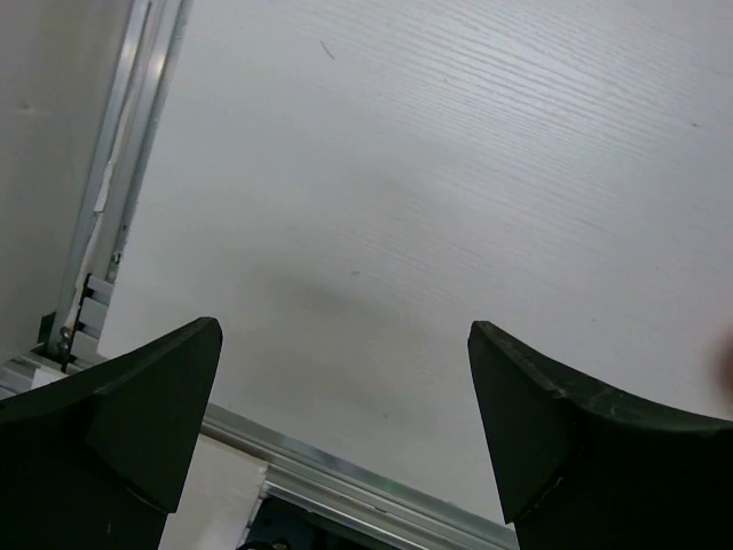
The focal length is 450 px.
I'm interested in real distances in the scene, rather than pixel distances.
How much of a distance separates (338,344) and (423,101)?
165 millimetres

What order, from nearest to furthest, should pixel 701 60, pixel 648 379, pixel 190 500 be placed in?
pixel 701 60 → pixel 648 379 → pixel 190 500

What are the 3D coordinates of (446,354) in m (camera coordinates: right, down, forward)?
(0.059, 0.051, 0.302)

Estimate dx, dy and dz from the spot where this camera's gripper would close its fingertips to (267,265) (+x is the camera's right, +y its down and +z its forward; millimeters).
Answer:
(-55, -26, 152)

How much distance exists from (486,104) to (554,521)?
238mm

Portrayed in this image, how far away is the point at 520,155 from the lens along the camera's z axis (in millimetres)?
270

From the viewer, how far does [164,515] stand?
11.1 centimetres

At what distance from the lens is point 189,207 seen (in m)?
0.30

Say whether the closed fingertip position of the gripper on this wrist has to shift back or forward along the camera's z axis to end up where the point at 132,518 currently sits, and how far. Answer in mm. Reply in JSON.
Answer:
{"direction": "back", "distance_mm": 54}

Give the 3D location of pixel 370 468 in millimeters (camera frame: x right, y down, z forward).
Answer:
(9, 138, 327)

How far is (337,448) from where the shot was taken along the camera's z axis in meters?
0.33

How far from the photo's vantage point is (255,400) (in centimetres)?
32.5

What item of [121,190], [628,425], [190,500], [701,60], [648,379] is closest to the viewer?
[628,425]

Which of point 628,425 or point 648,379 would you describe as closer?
point 628,425

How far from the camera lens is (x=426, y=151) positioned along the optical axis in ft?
0.90

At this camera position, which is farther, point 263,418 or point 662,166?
point 263,418

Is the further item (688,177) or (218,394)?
(218,394)

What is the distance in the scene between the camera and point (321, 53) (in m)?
0.27

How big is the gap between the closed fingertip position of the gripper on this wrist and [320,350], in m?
0.17

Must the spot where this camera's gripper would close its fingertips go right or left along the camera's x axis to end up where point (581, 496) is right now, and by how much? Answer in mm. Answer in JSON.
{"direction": "right", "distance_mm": 43}

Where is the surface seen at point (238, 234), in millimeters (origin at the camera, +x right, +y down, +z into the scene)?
(-79, -30, 299)

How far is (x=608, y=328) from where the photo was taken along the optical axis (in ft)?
0.94

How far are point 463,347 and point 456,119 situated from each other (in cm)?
14.5

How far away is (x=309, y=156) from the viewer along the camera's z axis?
0.28 m

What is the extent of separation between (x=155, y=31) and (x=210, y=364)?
0.833ft

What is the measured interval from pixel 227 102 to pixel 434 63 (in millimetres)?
130

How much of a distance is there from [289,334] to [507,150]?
0.18 metres
